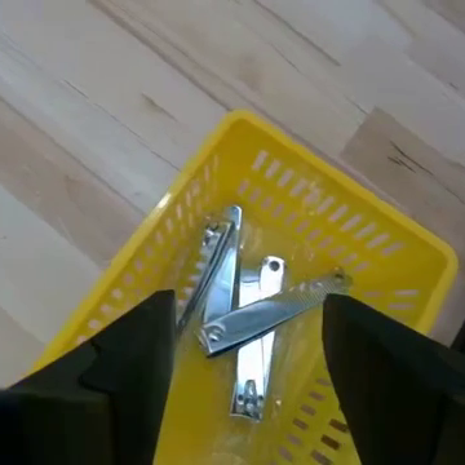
How much space is there between your fingertips and the yellow tray at [319, 224], in meters? Estimated at 0.099 m.
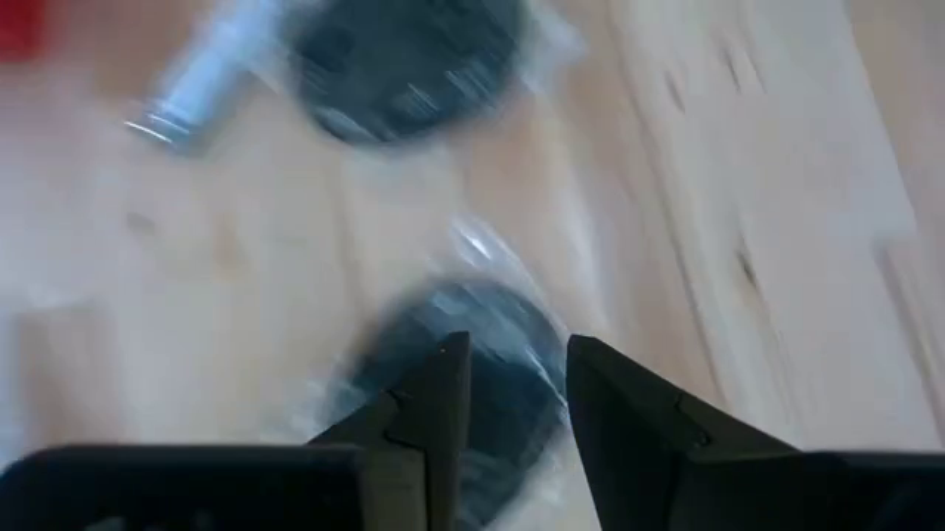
How much space is there between your fingertips and the bagged dark grey round puck at [405, 61], in meters? Estimated at 0.129 m.
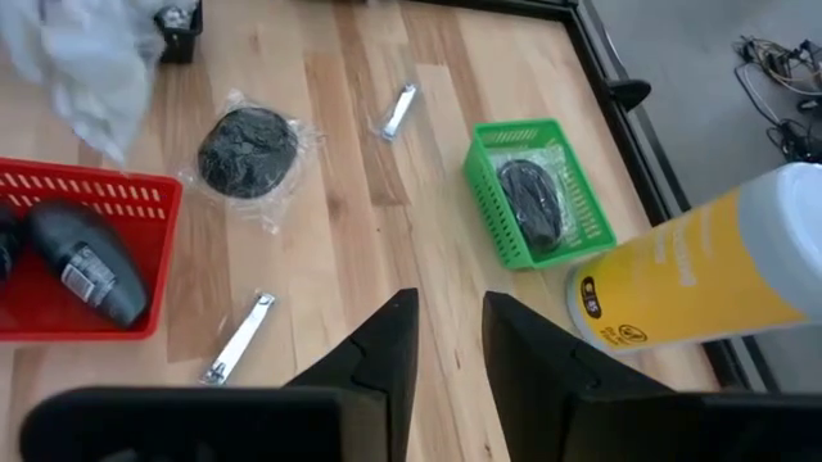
How much space is there between your fingertips and the red tray at [44, 315], in meters? Estimated at 0.315 m.
